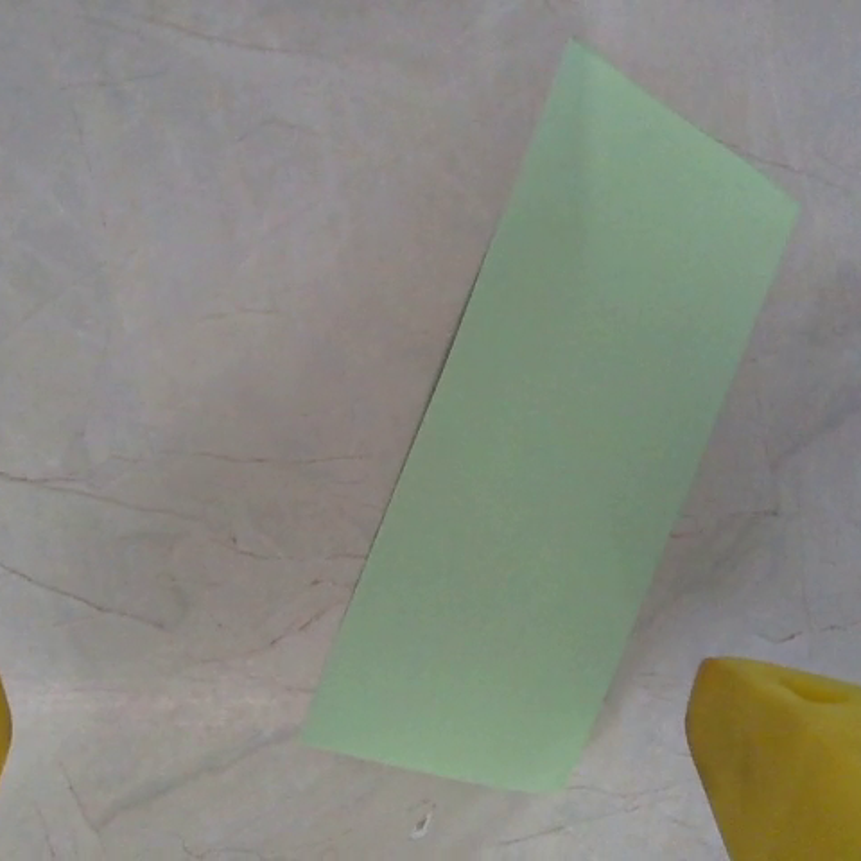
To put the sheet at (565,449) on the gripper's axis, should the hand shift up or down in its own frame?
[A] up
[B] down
B
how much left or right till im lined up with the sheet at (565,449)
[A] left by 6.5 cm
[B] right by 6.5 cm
B
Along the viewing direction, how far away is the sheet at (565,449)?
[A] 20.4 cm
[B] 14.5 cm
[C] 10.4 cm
A
